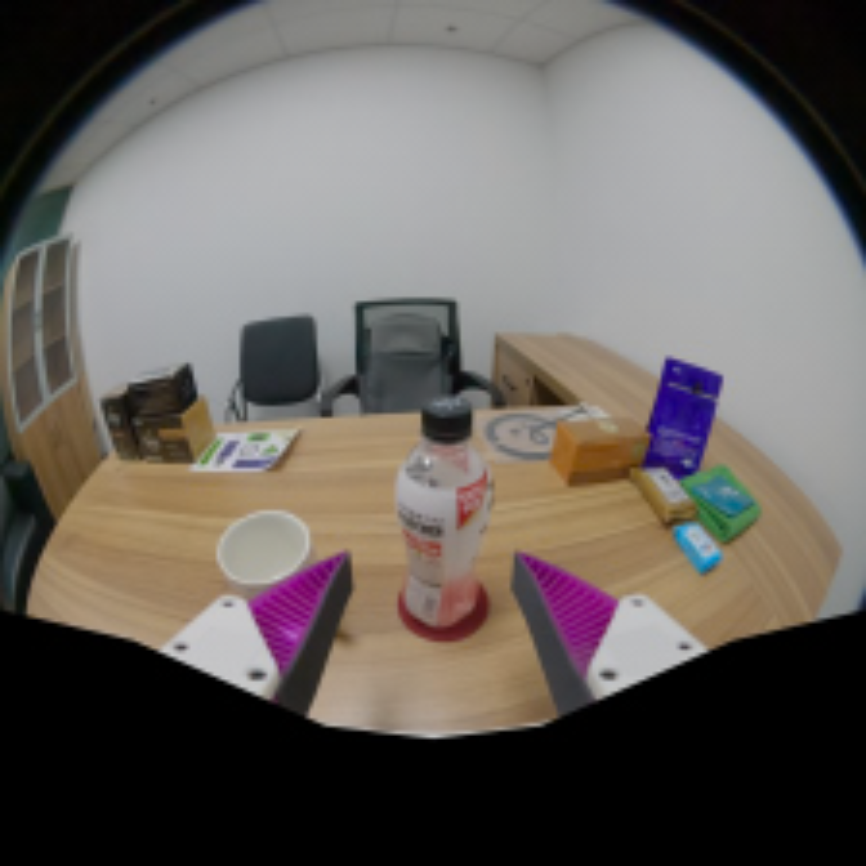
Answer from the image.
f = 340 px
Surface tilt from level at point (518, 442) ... 1 degree
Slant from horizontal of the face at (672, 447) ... 74 degrees
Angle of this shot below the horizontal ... 28 degrees
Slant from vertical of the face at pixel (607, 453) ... 3 degrees
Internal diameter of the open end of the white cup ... 8.2 centimetres
